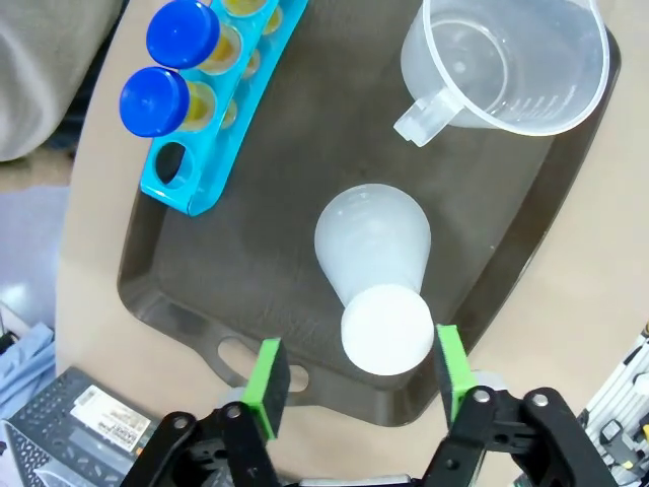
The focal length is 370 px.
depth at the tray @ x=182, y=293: 30.6 cm
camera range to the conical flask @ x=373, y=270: 16.8 cm
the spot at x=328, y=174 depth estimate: 26.3 cm
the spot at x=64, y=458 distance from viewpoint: 24.7 cm
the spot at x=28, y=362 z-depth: 103.6 cm
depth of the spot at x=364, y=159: 25.8 cm
